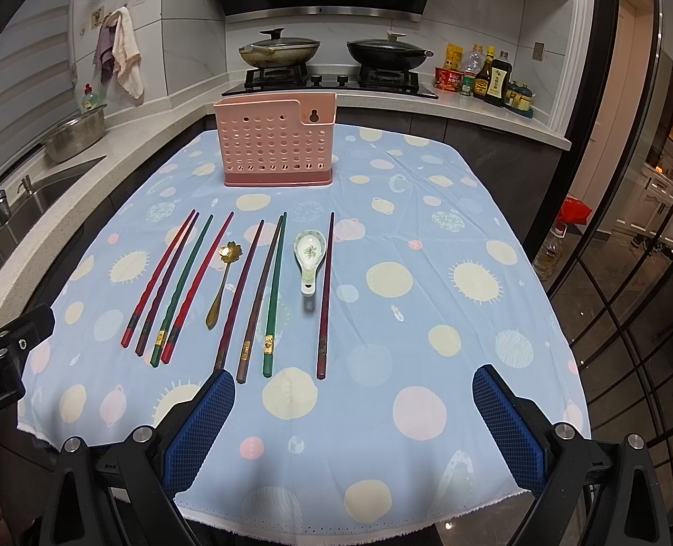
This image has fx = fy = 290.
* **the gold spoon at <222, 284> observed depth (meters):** 0.306
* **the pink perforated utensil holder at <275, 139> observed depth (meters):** 0.405
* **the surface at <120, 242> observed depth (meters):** 0.356
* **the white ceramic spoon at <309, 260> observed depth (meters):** 0.332
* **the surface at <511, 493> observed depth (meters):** 0.152
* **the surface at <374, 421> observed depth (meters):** 0.207
